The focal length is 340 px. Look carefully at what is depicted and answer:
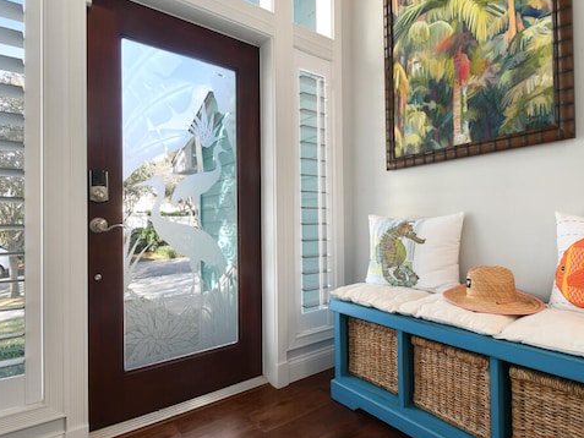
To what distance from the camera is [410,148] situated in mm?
1991

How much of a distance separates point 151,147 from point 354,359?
4.93 ft

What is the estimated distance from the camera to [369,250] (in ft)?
7.55

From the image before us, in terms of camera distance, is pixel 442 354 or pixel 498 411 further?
pixel 442 354

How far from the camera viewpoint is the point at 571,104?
1.32 meters

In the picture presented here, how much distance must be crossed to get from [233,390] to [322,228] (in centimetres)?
111

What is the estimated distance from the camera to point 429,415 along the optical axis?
4.52ft

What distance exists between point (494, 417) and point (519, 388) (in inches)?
5.5

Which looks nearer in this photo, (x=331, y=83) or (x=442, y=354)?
(x=442, y=354)

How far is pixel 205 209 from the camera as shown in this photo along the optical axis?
1.92m

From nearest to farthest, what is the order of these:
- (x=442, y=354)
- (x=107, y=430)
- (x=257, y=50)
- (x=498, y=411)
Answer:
(x=498, y=411) < (x=442, y=354) < (x=107, y=430) < (x=257, y=50)

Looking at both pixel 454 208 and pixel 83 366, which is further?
pixel 454 208

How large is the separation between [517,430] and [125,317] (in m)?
1.70

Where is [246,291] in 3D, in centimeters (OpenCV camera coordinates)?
(-26, 43, 204)

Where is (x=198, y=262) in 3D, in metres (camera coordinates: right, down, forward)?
(-0.50, 0.24, 1.89)

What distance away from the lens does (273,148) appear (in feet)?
6.65

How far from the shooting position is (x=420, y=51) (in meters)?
1.92

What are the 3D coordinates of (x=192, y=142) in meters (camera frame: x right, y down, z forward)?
(-0.52, -0.41, 1.88)

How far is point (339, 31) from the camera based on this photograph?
91.2 inches

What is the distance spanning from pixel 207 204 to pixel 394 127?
48.4 inches

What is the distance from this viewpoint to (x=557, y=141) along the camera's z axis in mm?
1383

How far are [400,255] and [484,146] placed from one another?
2.29 ft

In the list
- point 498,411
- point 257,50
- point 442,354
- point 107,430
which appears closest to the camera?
point 498,411
